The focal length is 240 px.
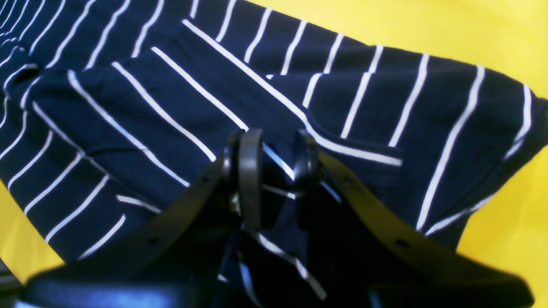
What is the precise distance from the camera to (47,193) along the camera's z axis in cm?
15.9

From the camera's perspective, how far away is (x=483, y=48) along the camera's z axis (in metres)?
0.15

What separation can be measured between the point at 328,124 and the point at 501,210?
116 mm

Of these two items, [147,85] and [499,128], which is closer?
[499,128]

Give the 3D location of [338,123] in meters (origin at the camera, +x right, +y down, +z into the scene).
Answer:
(0.037, -0.018, 0.137)

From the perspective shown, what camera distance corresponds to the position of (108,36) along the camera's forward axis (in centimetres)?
19.3

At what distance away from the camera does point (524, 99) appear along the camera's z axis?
0.12 m

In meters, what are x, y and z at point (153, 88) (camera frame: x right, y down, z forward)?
(-0.085, -0.046, 0.164)

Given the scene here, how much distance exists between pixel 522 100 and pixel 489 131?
0.02 meters

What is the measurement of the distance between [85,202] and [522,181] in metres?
0.27

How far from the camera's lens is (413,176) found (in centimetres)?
12.4

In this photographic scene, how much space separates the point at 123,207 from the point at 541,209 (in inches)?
9.97

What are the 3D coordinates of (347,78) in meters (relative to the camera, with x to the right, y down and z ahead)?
(0.045, -0.046, 0.142)

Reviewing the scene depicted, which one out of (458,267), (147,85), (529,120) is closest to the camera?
(458,267)

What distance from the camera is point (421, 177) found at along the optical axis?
12.3 cm

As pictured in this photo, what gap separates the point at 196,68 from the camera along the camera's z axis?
16.5 cm

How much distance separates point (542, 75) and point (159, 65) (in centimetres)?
25.6

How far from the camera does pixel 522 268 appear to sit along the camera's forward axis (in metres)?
0.13

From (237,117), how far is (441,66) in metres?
0.12

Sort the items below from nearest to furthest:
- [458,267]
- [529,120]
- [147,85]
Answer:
[458,267]
[529,120]
[147,85]

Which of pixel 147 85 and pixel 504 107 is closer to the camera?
pixel 504 107

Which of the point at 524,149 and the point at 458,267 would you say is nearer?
the point at 458,267

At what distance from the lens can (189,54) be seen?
0.17 m
